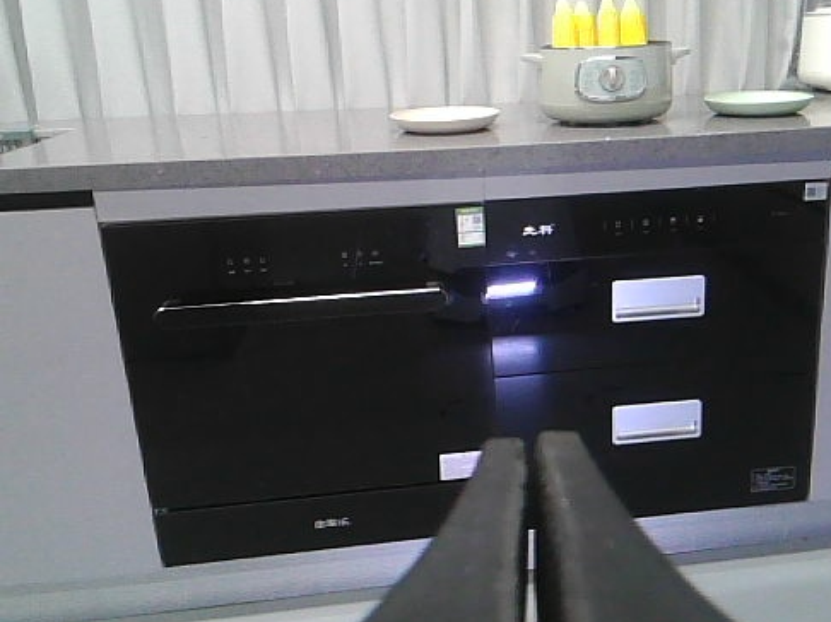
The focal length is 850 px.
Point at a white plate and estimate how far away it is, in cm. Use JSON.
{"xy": [423, 123], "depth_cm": 144.3}
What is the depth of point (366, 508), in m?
1.51
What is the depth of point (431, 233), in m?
1.37
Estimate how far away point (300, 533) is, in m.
1.50
